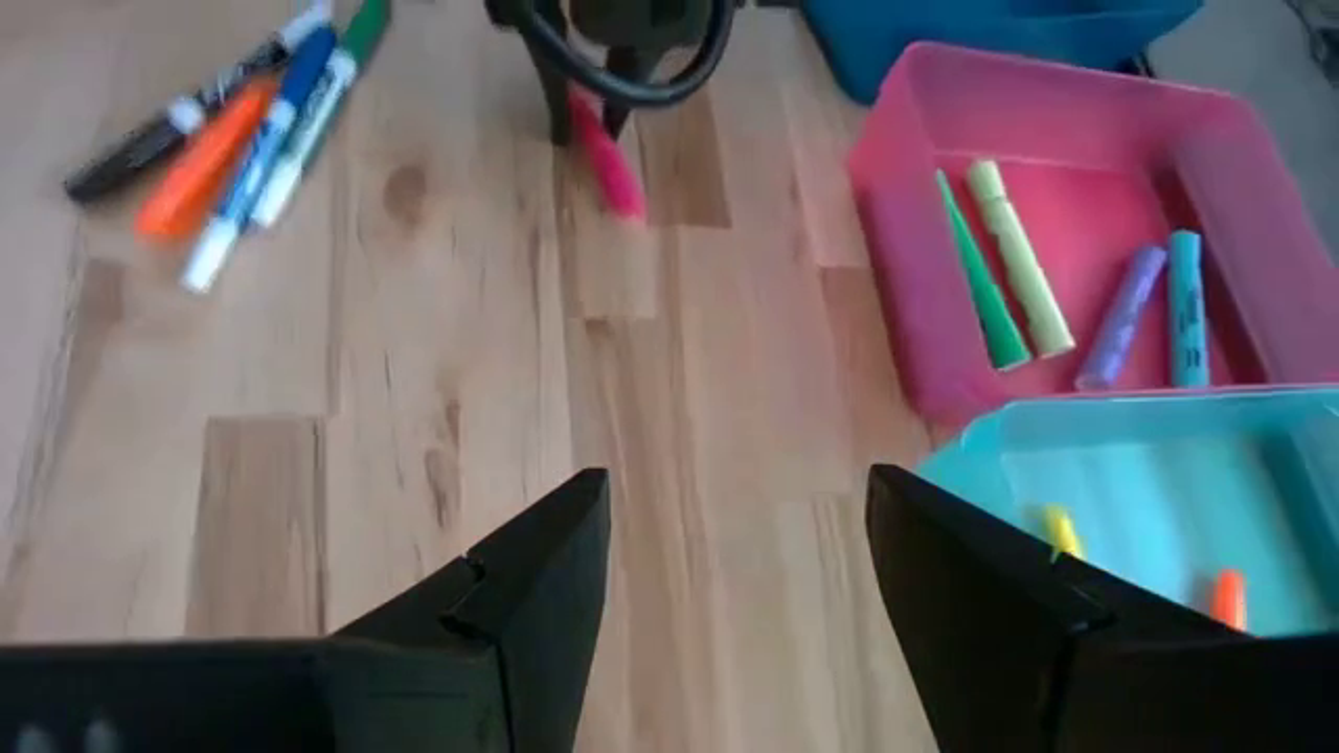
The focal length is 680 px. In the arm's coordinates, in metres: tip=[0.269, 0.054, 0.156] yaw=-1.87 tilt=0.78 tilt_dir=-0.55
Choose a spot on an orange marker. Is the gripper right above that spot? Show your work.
Orange marker: at (174, 212)
Where the gripper would land: (607, 585)
Offset right in the image ≈ -0.175 m
Offset up in the image ≈ 0.129 m
Image right, in the arm's axes = (cos(yaw), sin(yaw)) = (cos(-1.87), sin(-1.87)) = (-0.295, -0.956)
Image up, in the arm's axes = (-sin(yaw), cos(yaw)) = (0.956, -0.295)
Move = offset right × image right + offset up × image up = -0.175 × (-0.295, -0.956) + 0.129 × (0.956, -0.295) = (0.175, 0.129) m
New position = tip + move = (0.269, 0.054) + (0.175, 0.129) = (0.444, 0.183) m
Length of the move = √(0.175² + 0.129²) = 0.217 m
Lined up (within 0.02 m)? 0.217 ≥ 0.02, so no
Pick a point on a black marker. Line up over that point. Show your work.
Black marker: at (155, 139)
Where the gripper would land: (607, 585)
Offset right in the image ≈ -0.190 m
Offset up in the image ≈ 0.161 m
Image right, in the arm's axes = (cos(yaw), sin(yaw)) = (cos(-1.87), sin(-1.87)) = (-0.295, -0.956)
Image up, in the arm's axes = (-sin(yaw), cos(yaw)) = (0.956, -0.295)
Move = offset right × image right + offset up × image up = -0.190 × (-0.295, -0.956) + 0.161 × (0.956, -0.295) = (0.210, 0.134) m
New position = tip + move = (0.269, 0.054) + (0.210, 0.134) = (0.479, 0.188) m
Length of the move = √(0.210² + 0.134²) = 0.249 m
Already lined up (within 0.02 m)? 0.249 ≥ 0.02, so no
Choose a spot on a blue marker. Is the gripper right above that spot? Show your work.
Blue marker: at (224, 226)
Where the gripper would land: (607, 585)
Offset right in the image ≈ -0.157 m
Offset up in the image ≈ 0.126 m
Image right, in the arm's axes = (cos(yaw), sin(yaw)) = (cos(-1.87), sin(-1.87)) = (-0.295, -0.956)
Image up, in the arm's axes = (-sin(yaw), cos(yaw)) = (0.956, -0.295)
Move = offset right × image right + offset up × image up = -0.157 × (-0.295, -0.956) + 0.126 × (0.956, -0.295) = (0.167, 0.113) m
New position = tip + move = (0.269, 0.054) + (0.167, 0.113) = (0.436, 0.167) m
Length of the move = √(0.167² + 0.113²) = 0.202 m
Lined up (within 0.02 m)? 0.202 ≥ 0.02, so no
